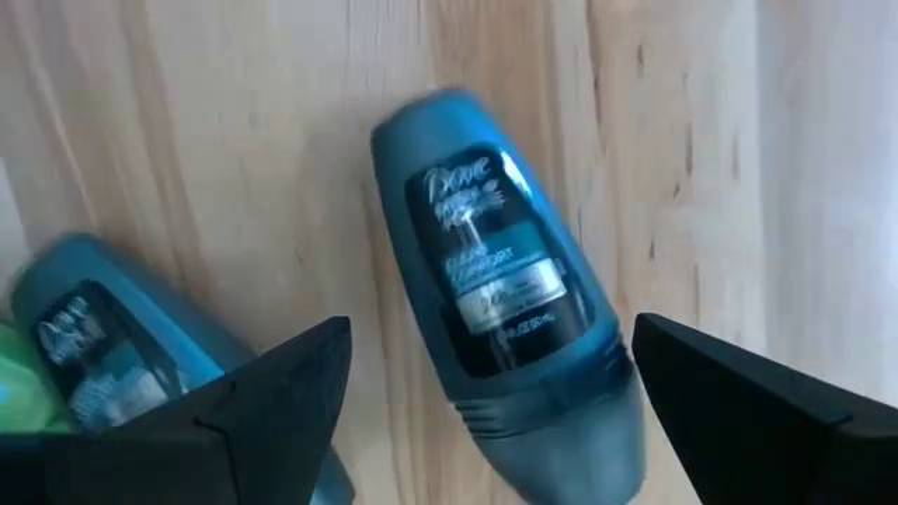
Could you tell me the side and height adjustment to line the gripper up with the grey-blue roll-on bottle? Measure in cm.
right 0.1cm, up 1.0cm
At what distance from the camera does the grey-blue roll-on bottle appear?
[A] 9.4cm [B] 5.9cm [C] 14.9cm
[A] 9.4cm
